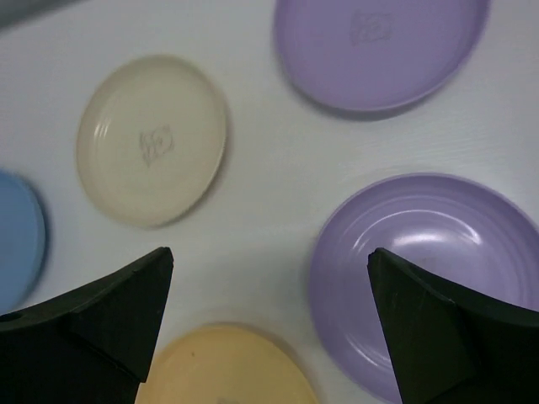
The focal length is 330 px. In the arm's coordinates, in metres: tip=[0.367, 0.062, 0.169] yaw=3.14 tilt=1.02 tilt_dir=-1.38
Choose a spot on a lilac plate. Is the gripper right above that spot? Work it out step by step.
Lilac plate: pixel (358, 55)
Spot straight below the gripper: (325, 252)
Offset right in the picture ≈ 0.040 m
Offset up in the picture ≈ 0.197 m
Picture right, in the arm's axes = (cos(yaw), sin(yaw)) = (cos(3.14), sin(3.14)) = (-1.000, 0.002)
Picture up, in the arm's axes = (-sin(yaw), cos(yaw)) = (-0.002, -1.000)
Move = offset right × picture right + offset up × picture up = 0.040 × (-1.000, 0.002) + 0.197 × (-0.002, -1.000) = (-0.040, -0.197) m
Goal = tip + move = (0.367, 0.062) + (-0.040, -0.197) = (0.327, -0.135) m
Distance to move = √((-0.040)² + (-0.197)²) = 0.201 m
Lined up (within 0.02 m)? 0.201 ≥ 0.02, so no
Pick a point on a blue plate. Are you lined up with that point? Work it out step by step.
Blue plate: pixel (21, 215)
Spot straight below the gripper: (325, 252)
Offset right in the picture ≈ -0.403 m
Offset up in the picture ≈ 0.053 m
Picture right, in the arm's axes = (cos(yaw), sin(yaw)) = (cos(3.14), sin(3.14)) = (-1.000, 0.002)
Picture up, in the arm's axes = (-sin(yaw), cos(yaw)) = (-0.002, -1.000)
Move = offset right × picture right + offset up × picture up = -0.403 × (-1.000, 0.002) + 0.053 × (-0.002, -1.000) = (0.403, -0.054) m
Goal = tip + move = (0.367, 0.062) + (0.403, -0.054) = (0.770, 0.008) m
Distance to move = √(0.403² + (-0.054)²) = 0.407 m
Lined up (within 0.02 m)? 0.407 ≥ 0.02, so no
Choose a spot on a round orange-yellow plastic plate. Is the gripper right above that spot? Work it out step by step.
Round orange-yellow plastic plate: pixel (220, 364)
Spot straight below the gripper: (325, 252)
Offset right in the picture ≈ -0.113 m
Offset up in the picture ≈ -0.112 m
Picture right, in the arm's axes = (cos(yaw), sin(yaw)) = (cos(3.14), sin(3.14)) = (-1.000, 0.002)
Picture up, in the arm's axes = (-sin(yaw), cos(yaw)) = (-0.002, -1.000)
Move = offset right × picture right + offset up × picture up = -0.113 × (-1.000, 0.002) + (-0.112) × (-0.002, -1.000) = (0.113, 0.112) m
Goal = tip + move = (0.367, 0.062) + (0.113, 0.112) = (0.480, 0.174) m
Distance to move = √(0.113² + 0.112²) = 0.159 m
Lined up (within 0.02 m)? 0.159 ≥ 0.02, so no
